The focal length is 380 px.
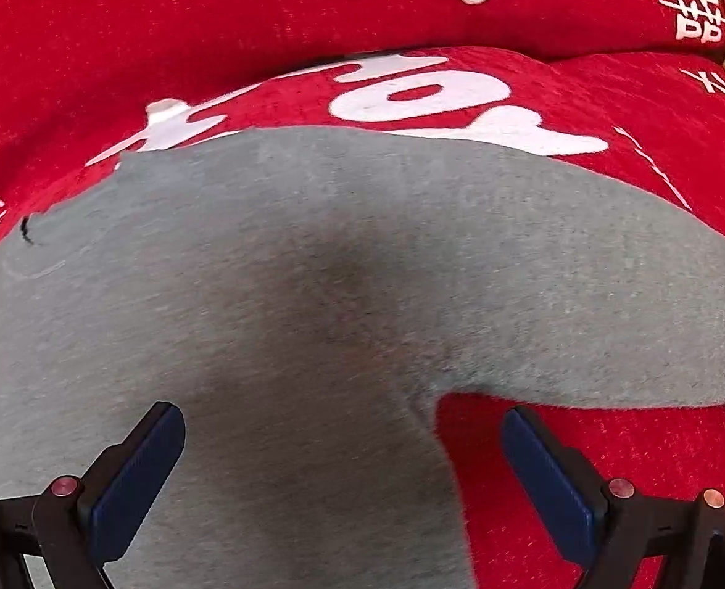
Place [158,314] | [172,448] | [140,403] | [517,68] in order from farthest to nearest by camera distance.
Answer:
1. [517,68]
2. [158,314]
3. [140,403]
4. [172,448]

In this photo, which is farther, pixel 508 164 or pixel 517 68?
pixel 517 68

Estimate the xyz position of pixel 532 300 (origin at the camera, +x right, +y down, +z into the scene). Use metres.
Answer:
(0.071, 0.003, 0.148)

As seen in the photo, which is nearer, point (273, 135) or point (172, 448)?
point (172, 448)

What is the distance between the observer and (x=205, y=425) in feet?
0.451

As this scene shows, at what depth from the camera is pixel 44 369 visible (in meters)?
0.158

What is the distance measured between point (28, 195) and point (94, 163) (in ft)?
0.356

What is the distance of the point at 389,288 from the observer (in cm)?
15.8

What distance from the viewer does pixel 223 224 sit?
0.615 ft

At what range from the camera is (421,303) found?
0.153 m

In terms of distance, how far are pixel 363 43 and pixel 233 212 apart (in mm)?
202

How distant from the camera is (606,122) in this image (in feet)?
0.810

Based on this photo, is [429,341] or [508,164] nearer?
[429,341]

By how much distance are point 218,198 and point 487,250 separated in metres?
0.144

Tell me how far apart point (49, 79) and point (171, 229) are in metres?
0.202

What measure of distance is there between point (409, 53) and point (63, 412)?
379 millimetres

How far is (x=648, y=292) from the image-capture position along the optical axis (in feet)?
0.480

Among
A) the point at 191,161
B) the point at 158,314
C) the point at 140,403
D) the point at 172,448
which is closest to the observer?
the point at 172,448

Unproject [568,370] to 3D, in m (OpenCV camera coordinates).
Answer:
(0.081, 0.029, 0.132)

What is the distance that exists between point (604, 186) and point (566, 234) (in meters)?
0.053

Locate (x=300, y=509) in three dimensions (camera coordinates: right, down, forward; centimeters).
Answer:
(-2.1, 7.7, 12.0)

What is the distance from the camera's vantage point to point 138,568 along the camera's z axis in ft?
0.357

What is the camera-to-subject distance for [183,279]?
0.570 ft
